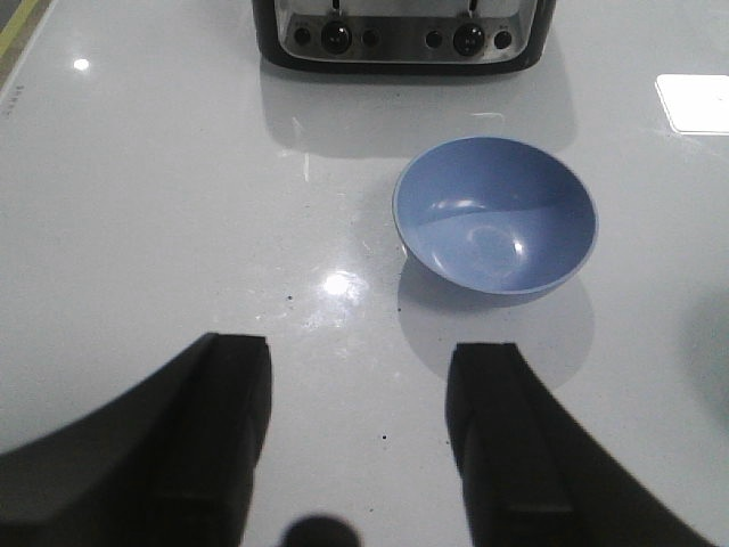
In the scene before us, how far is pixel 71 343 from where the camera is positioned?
37.8 centimetres

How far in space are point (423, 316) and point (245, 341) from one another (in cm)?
28.6

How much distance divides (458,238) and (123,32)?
1.360ft

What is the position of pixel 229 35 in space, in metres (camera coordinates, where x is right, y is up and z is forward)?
(-0.139, 0.217, 0.576)

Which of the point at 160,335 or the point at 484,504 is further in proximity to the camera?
the point at 160,335

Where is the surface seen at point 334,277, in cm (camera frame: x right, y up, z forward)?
(-2.3, -2.1, 40.8)

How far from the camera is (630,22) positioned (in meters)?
0.587

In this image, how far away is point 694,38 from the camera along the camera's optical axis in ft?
1.872

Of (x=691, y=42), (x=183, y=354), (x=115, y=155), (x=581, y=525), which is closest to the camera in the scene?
(x=581, y=525)

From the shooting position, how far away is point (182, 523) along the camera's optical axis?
0.078 m

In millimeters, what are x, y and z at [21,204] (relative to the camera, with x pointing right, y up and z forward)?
(-273, 35, 447)

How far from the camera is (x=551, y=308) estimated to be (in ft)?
1.293

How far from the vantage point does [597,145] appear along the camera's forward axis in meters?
0.485

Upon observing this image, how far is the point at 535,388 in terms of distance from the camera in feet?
0.321

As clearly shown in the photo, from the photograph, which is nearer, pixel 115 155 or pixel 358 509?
pixel 358 509

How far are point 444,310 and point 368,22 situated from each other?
0.262 metres

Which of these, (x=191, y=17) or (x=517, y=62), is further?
(x=191, y=17)

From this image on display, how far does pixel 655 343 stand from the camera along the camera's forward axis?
37.7 cm

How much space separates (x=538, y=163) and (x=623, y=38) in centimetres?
26.0

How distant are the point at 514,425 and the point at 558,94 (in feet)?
1.618

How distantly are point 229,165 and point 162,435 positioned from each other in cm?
41.0

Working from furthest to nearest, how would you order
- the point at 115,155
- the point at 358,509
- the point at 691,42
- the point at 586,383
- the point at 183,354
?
1. the point at 691,42
2. the point at 115,155
3. the point at 586,383
4. the point at 358,509
5. the point at 183,354

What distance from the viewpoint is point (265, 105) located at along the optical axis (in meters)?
0.515
